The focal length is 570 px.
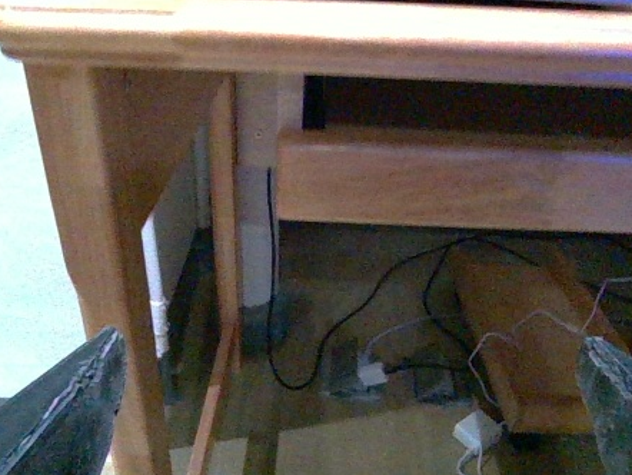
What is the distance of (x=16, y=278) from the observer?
742 mm

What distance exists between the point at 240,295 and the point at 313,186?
2.503 ft

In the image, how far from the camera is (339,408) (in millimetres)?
1076

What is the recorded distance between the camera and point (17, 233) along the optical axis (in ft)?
2.310

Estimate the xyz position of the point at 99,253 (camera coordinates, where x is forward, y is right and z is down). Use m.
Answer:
(0.361, -0.139, 0.011)

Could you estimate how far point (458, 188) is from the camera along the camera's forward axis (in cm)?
30.6

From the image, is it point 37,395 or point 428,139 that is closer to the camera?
point 37,395

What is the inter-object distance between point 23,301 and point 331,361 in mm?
618

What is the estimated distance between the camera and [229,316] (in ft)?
3.406

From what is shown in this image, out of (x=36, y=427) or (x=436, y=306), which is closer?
(x=36, y=427)

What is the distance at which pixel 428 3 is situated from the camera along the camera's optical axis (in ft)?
0.943

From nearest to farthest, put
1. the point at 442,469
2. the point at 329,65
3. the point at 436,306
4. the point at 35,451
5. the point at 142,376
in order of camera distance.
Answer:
the point at 35,451
the point at 329,65
the point at 142,376
the point at 442,469
the point at 436,306

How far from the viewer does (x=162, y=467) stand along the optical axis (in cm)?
51.4

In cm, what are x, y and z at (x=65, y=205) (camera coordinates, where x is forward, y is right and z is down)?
(34.1, -15.2, -2.0)

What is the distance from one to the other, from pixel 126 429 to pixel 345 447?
618 millimetres

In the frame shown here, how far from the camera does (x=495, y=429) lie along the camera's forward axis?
3.376 ft

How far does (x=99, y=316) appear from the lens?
39.2 cm

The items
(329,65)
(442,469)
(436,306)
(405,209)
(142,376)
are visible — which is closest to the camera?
(329,65)

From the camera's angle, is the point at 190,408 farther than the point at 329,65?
Yes

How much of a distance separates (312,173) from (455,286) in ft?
3.628

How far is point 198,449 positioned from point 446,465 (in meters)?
0.427

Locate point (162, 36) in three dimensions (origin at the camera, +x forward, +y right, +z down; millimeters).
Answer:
(252, -69, -90)

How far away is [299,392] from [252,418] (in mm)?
110
